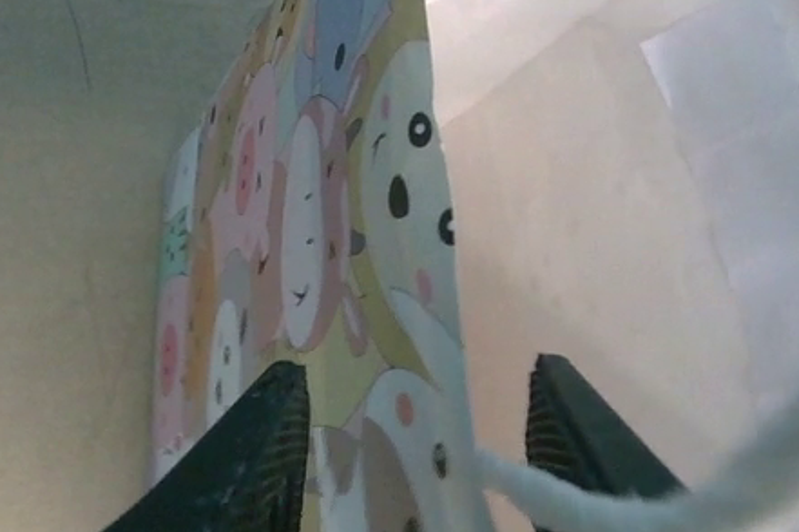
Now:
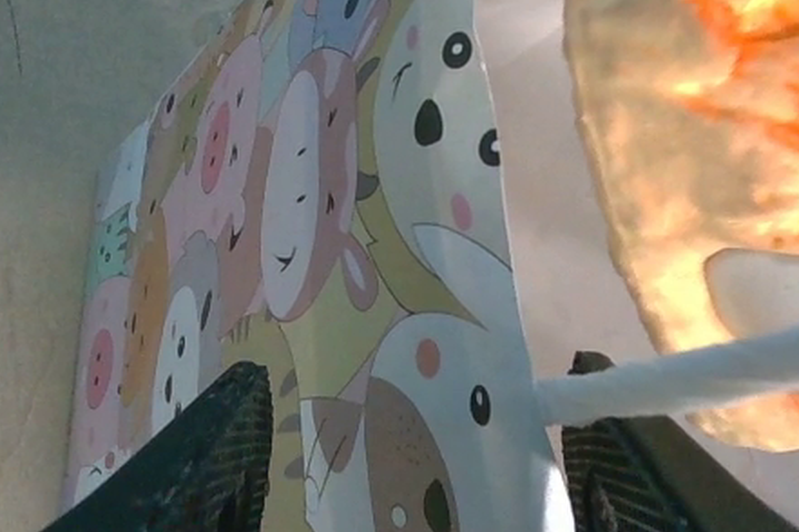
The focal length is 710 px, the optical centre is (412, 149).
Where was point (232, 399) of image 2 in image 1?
on the gripper
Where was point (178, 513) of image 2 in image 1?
on the gripper
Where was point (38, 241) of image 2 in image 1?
[114, 242]
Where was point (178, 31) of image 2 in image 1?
[232, 31]
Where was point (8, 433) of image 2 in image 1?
[97, 415]
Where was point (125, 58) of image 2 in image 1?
[184, 62]
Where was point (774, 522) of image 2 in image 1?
on the gripper
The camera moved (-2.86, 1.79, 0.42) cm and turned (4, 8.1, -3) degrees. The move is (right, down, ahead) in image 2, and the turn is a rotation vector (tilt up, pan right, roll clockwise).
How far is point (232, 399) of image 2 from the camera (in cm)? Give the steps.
Match in image 1: it moves with the camera, so can't triangulate
Estimated depth ≈ 8.0 cm
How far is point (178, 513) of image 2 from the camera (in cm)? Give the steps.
Match in image 1: it moves with the camera, so can't triangulate
Estimated depth ≈ 6.2 cm
